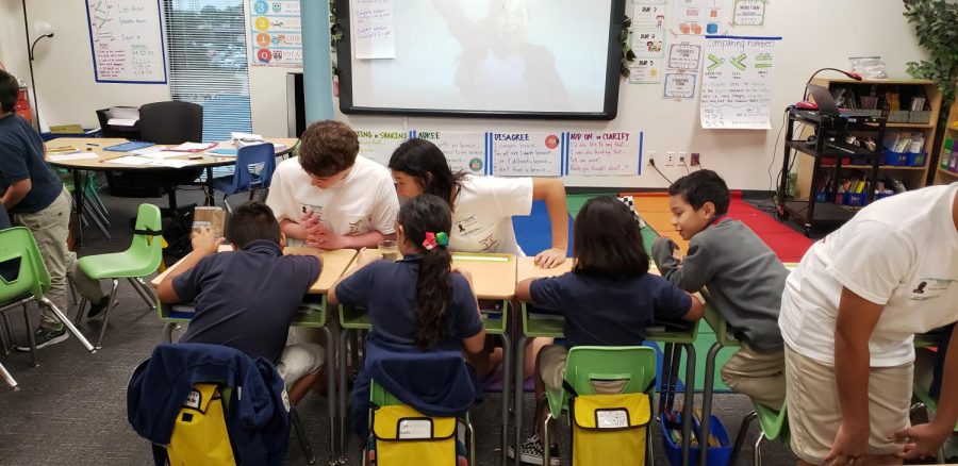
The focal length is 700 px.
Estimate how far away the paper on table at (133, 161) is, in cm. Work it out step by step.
Edges: (105, 161), (153, 164)
Real size ≈ 30.5 cm
Size in pixels = √((153 - 105)² + (164 - 161)²) = 48 px
Distance from the camera = focal length × real size / size in pixels = 700 × 30.5 / 48 = 444.8 cm
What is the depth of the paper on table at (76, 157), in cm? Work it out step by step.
Edges: (48, 157), (98, 154)
Real size ≈ 32.3 cm
Size in pixels = √((98 - 48)² + (157 - 154)²) = 50 px
Distance from the camera = focal length × real size / size in pixels = 700 × 32.3 / 50 = 452.2 cm
